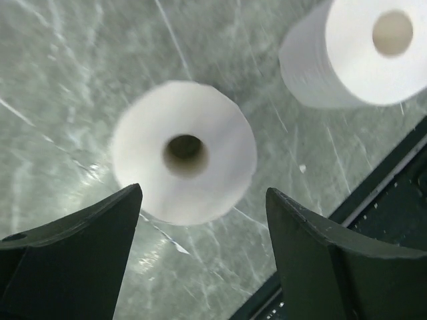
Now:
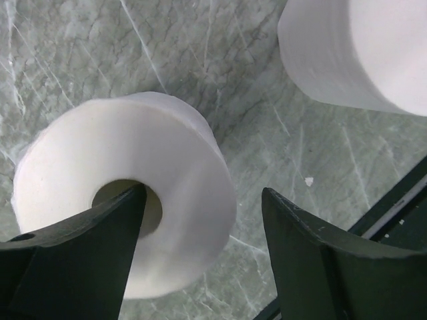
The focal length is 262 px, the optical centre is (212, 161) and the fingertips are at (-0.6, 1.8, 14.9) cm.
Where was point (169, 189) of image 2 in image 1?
[214, 144]
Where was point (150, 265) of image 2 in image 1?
[197, 200]
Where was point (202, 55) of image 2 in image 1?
[224, 70]
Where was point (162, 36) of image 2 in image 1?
[197, 55]
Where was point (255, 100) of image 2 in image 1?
[262, 104]
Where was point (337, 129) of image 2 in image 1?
[322, 128]
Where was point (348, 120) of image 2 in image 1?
[331, 122]
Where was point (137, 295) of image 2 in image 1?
[182, 225]
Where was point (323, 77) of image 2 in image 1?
[311, 84]
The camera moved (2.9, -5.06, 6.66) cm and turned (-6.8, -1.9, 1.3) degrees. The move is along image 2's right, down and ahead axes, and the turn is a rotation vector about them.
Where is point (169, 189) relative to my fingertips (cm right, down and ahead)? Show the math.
Match in image 1: (214, 144)
Lens distortion: small
Without the rotation = (214, 144) rotated by (6.8, 1.9, -1.3) degrees = (222, 112)
Parallax in y = 112 - 189 = -77 px
Pixels from centre = 112 - 161 = -49 px
Depth = (focal length * move down - pixels from centre * move ahead) / parallax = (262 * (-5.06) - (-49) * 6.66) / (-77) = (-1325.72 - (-326.34)) / (-77) = -999.38 / (-77) = 13.0 cm
Right of the camera = (x - centre x) * depth / focal length = (169 - 212) * 13.0 / 262 = -2.1 cm
Down from the camera = (y - centre y) * depth / focal length = (189 - 161) * 13.0 / 262 = 1.4 cm
From the fingertips = (right, down, depth) - fingertips = (-2.1, 1.4, 13.0) - (-0.6, 1.8, 14.9) = (-1.5, -0.4, -1.9) cm
Is that point where the fingertips would close? maybe
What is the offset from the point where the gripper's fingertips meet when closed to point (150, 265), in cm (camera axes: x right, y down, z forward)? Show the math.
Match in image 1: (197, 200)
Lens distortion: small
Without the rotation = (197, 200) rotated by (6.8, 1.9, -1.3) degrees = (206, 169)
Parallax in y = 169 - 265 = -96 px
Pixels from centre = 169 - 161 = 8 px
Depth = (focal length * move down - pixels from centre * move ahead) / parallax = (262 * (-5.06) - 8 * 6.66) / (-96) = (-1325.72 - 53.28) / (-96) = -1379 / (-96) = 14.4 cm
Right of the camera = (x - centre x) * depth / focal length = (150 - 212) * 14.4 / 262 = -3.4 cm
Down from the camera = (y - centre y) * depth / focal length = (265 - 161) * 14.4 / 262 = 5.7 cm
From the fingertips = (right, down, depth) - fingertips = (-3.4, 5.7, 14.4) - (-0.6, 1.8, 14.9) = (-2.8, 3.9, -0.5) cm
Is that point where the fingertips would close? no
